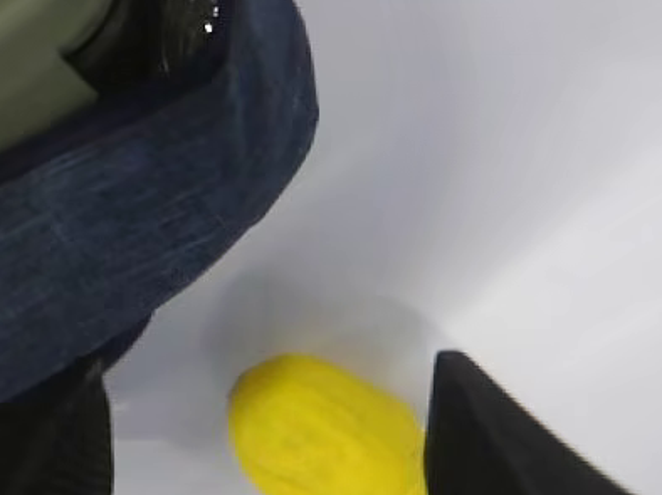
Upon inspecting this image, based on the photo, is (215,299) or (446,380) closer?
(446,380)

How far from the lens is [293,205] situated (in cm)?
29.3

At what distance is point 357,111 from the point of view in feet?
0.947

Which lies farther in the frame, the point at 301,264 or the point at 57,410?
the point at 301,264

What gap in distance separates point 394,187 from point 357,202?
0.014 metres

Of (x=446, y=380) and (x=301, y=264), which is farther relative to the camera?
(x=301, y=264)

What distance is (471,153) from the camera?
11.12 inches

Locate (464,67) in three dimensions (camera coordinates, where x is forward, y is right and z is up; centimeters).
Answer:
(28.2, 4.5, 6.1)

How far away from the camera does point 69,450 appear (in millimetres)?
94

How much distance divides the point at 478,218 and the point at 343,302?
5.4cm

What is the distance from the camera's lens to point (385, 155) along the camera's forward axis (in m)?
0.288

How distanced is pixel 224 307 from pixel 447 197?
89 mm

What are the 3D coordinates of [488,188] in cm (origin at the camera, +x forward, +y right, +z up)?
(28.2, 5.3, 2.0)

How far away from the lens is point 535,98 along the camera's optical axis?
278mm

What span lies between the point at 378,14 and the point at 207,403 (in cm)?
15.1

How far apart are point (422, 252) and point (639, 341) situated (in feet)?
0.242

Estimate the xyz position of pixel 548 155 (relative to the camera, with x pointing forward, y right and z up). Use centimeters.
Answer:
(27.8, 7.1, 3.1)

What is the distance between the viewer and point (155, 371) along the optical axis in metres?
0.302

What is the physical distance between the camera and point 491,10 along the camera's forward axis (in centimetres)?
28.0

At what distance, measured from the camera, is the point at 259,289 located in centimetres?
29.6

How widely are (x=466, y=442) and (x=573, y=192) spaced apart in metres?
0.194
